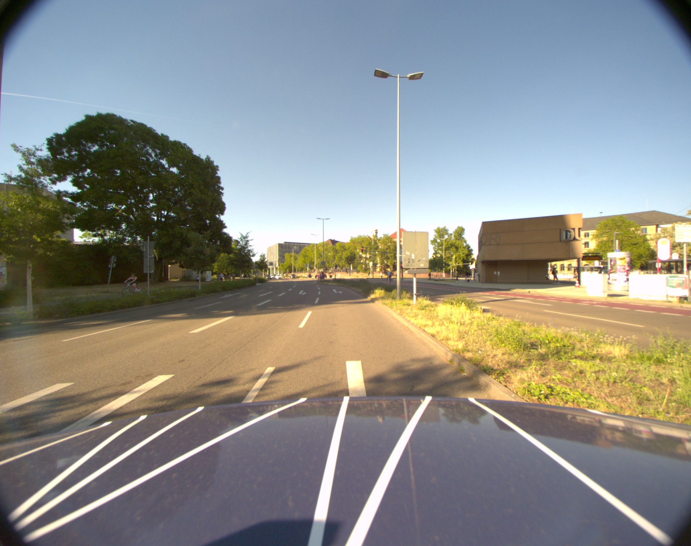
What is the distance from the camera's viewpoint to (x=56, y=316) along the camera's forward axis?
9283 mm

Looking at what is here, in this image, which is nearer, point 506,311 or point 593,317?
point 593,317

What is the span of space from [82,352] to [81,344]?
1111mm

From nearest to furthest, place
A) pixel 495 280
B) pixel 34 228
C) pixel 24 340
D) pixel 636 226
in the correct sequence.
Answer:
pixel 24 340 → pixel 34 228 → pixel 495 280 → pixel 636 226

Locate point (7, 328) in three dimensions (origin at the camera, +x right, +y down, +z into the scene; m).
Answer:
(-11.52, 1.78, 8.24)

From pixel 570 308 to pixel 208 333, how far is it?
14.6 meters

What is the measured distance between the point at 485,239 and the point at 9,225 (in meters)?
35.0

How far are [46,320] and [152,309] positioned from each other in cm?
417

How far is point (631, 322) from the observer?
25.7ft

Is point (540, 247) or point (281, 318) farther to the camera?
point (540, 247)

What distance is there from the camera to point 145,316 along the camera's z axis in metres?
10.8

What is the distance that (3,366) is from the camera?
4920 millimetres

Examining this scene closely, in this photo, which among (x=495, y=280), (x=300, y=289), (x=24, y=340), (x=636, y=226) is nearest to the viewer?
(x=24, y=340)

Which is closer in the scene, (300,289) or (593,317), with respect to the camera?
(593,317)

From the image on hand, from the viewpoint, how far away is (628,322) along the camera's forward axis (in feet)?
25.6

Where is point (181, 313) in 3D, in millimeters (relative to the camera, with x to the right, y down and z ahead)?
(-7859, 1799, 11546)

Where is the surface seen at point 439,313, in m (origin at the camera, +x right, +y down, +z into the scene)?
(3.42, 1.37, 8.92)

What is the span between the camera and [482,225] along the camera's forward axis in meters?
30.7

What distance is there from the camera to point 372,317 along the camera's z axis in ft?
29.8

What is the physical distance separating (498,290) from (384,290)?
41.7 ft

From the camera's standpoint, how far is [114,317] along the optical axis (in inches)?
424

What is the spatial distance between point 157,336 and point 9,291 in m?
13.2

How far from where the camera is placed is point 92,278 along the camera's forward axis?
94.4 feet
